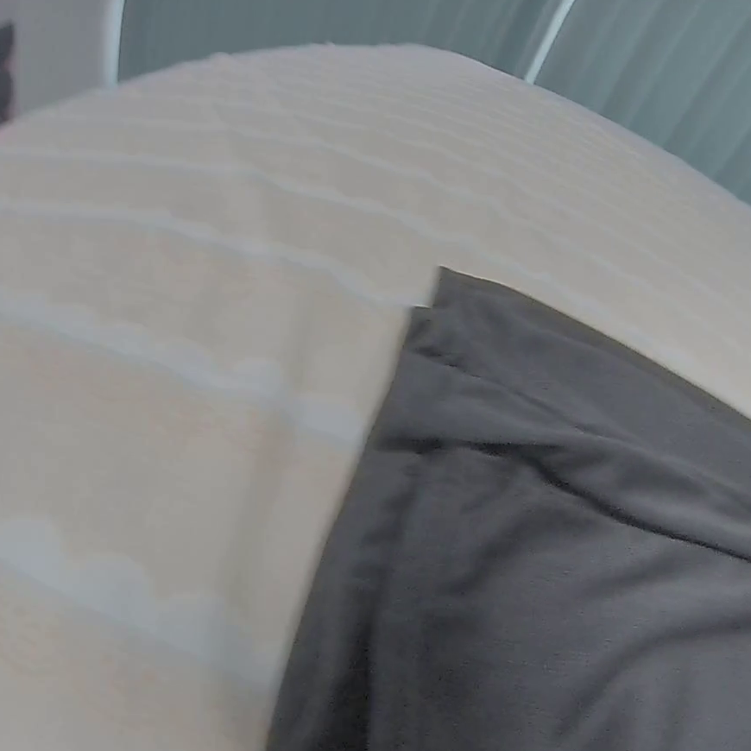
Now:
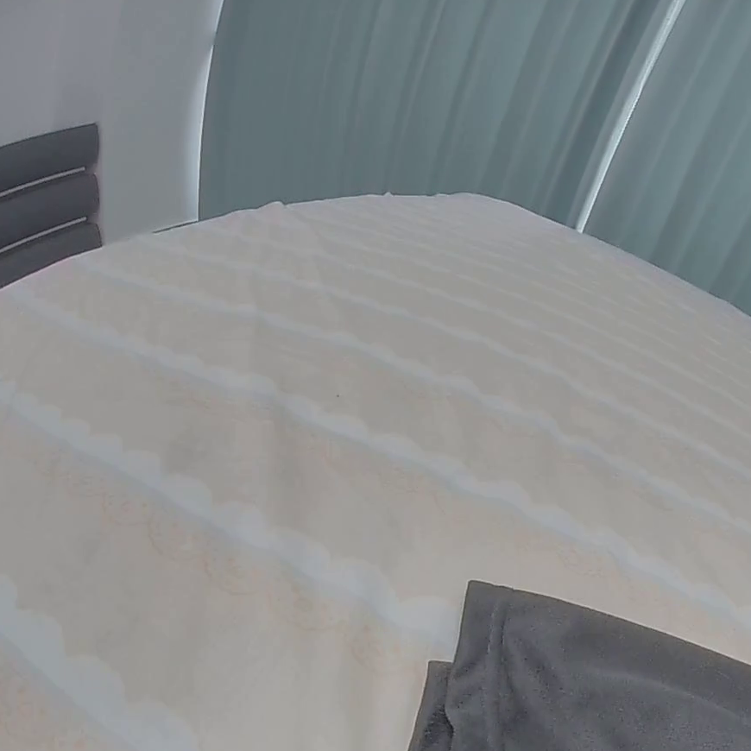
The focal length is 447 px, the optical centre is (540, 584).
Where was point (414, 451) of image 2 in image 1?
[386, 211]
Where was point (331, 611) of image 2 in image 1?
[328, 291]
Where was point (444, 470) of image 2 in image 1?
[411, 224]
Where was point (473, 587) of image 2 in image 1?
[443, 273]
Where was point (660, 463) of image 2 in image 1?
[597, 246]
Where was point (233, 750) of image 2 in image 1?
[254, 362]
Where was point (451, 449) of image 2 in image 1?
[416, 212]
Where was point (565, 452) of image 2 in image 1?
[513, 226]
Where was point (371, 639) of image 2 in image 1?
[362, 307]
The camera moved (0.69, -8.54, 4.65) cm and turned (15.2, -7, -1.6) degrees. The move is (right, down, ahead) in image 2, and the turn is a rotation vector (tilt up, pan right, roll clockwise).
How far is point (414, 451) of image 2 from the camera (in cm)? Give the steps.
In image 1: (386, 211)
Lens distortion: too large to triangulate
Depth by eye ≈ 20.3 cm
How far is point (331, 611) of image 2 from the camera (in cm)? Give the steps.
In image 1: (328, 291)
Lens distortion: too large to triangulate
Depth by eye ≈ 14.0 cm
